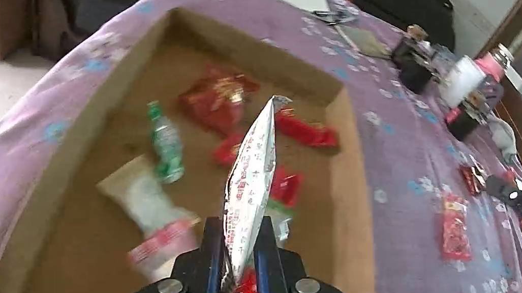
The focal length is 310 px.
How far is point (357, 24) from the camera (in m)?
0.599
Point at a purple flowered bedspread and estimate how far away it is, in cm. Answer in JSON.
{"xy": [403, 148], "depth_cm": 36.5}
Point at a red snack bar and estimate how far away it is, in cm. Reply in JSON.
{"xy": [214, 102], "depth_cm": 25.1}
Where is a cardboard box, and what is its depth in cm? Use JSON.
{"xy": [69, 239], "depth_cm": 15.7}
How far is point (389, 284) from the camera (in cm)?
22.5
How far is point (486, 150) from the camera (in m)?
0.490
